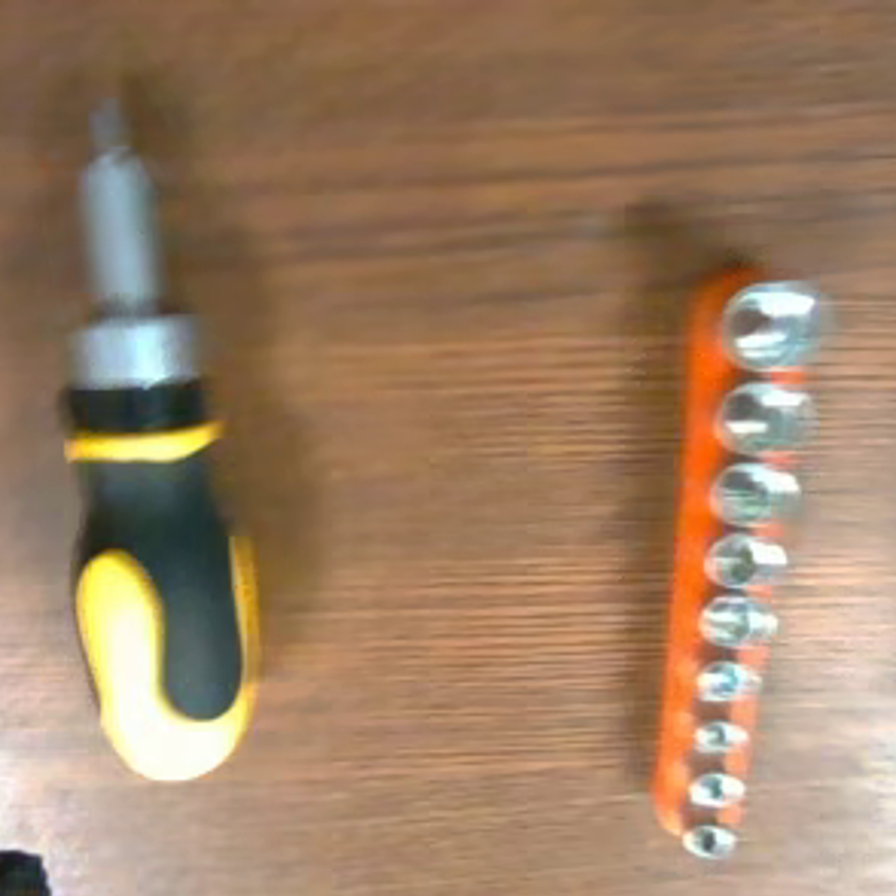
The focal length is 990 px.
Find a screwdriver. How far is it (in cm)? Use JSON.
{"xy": [166, 568], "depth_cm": 16.7}
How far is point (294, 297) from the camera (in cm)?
18.9
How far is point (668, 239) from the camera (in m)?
0.193
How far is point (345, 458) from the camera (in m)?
0.199
